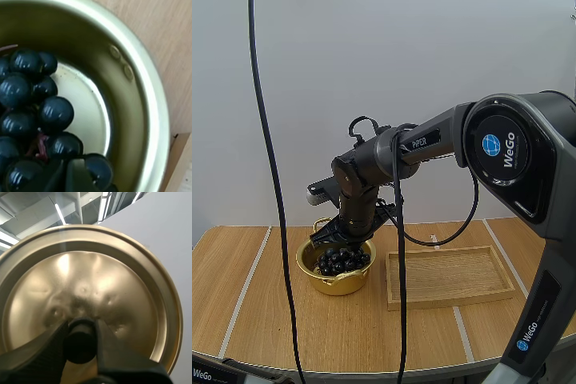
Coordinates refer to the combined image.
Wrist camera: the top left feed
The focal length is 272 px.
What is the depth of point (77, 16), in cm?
16.0
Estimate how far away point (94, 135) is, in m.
0.21
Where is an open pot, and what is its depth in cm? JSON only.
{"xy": [152, 109], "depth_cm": 14.9}
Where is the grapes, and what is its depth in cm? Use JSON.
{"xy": [16, 92], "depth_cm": 15.3}
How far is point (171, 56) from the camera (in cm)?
23.5
